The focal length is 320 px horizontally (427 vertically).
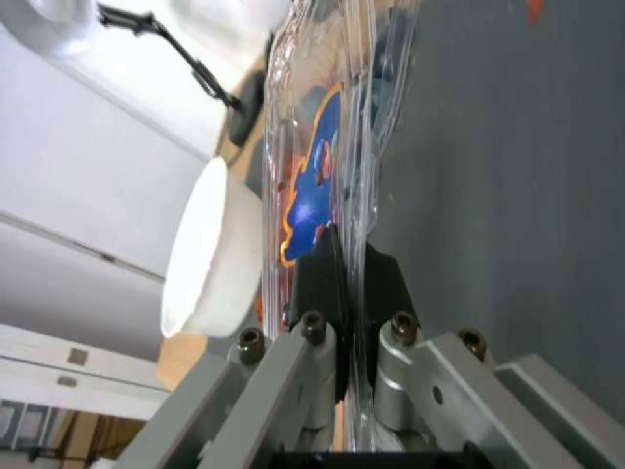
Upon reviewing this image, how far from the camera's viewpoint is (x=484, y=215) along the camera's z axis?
0.759 ft

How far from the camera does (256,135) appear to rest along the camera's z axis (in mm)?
676

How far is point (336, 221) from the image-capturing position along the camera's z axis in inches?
5.14

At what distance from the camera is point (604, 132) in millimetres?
187

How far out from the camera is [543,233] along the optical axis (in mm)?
198

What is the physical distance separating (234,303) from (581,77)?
16.18 inches

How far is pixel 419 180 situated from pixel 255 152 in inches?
17.08

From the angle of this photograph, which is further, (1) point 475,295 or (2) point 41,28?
(2) point 41,28

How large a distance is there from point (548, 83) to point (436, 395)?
0.22 metres

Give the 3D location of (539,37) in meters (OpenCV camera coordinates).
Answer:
(0.170, -0.113, 0.235)

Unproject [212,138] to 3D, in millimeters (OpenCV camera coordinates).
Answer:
(-390, -284, 1206)

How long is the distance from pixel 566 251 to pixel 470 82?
0.14 meters

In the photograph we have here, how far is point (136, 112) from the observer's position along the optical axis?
1.18 m

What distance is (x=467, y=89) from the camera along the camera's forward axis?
0.899ft

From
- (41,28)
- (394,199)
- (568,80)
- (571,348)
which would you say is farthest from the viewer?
(41,28)

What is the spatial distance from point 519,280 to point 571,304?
0.03m

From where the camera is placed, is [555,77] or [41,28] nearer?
[555,77]

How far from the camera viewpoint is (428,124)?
299 millimetres

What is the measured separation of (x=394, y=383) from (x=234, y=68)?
0.93 metres

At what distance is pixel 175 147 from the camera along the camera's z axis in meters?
1.28

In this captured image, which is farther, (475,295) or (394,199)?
(394,199)

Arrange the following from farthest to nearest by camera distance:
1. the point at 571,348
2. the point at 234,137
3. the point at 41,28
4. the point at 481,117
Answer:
the point at 234,137 → the point at 41,28 → the point at 481,117 → the point at 571,348

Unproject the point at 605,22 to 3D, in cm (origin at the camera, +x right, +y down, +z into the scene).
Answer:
(18.8, -10.4, 20.3)
